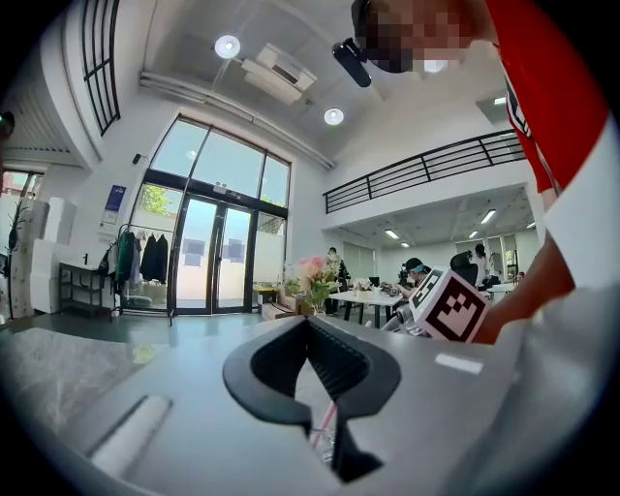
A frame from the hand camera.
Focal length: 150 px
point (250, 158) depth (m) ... 3.50
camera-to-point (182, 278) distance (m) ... 2.25
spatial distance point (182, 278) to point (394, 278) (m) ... 8.31
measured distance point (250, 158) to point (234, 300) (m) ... 3.66
